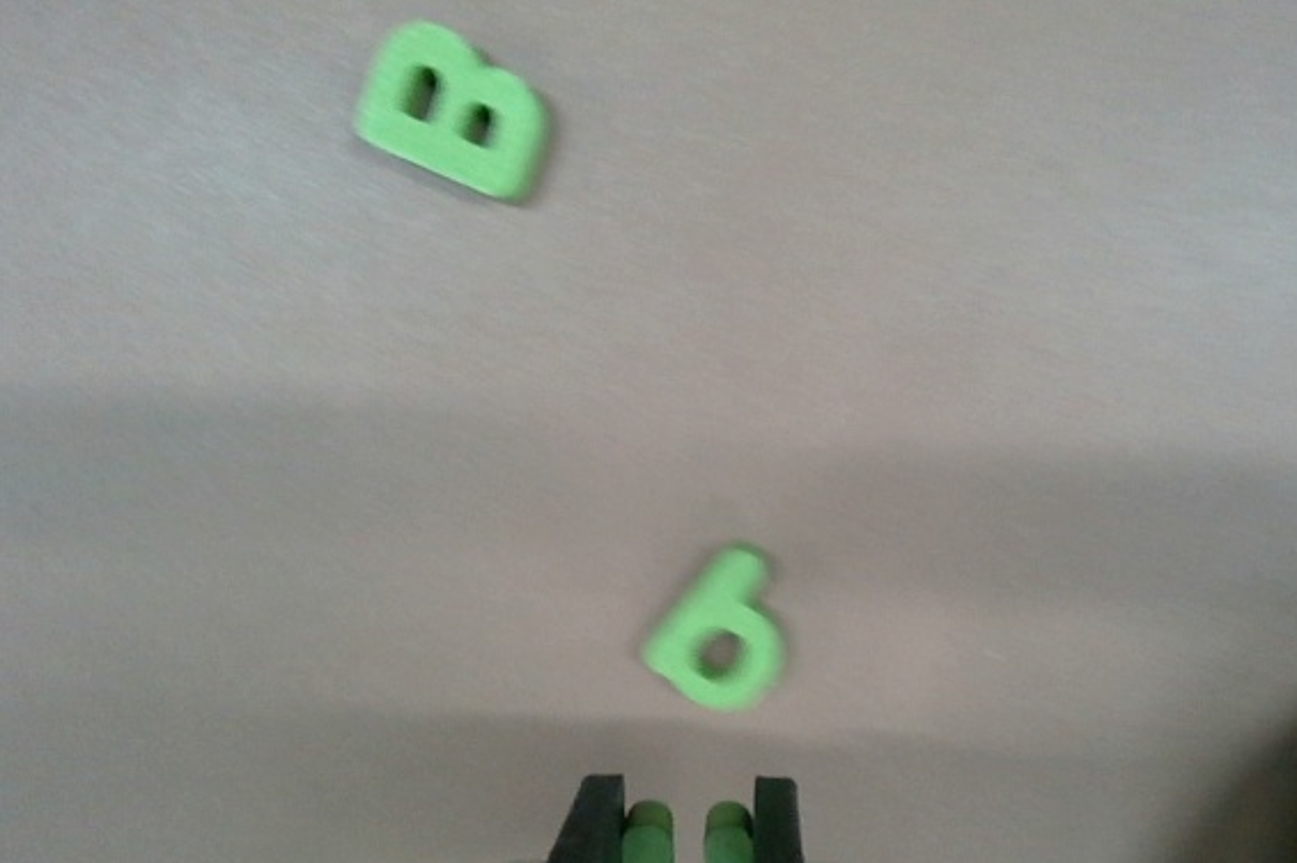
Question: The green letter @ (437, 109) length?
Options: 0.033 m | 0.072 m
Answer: 0.033 m

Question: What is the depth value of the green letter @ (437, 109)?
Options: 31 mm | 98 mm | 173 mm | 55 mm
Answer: 173 mm

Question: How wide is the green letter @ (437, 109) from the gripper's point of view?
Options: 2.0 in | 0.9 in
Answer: 0.9 in

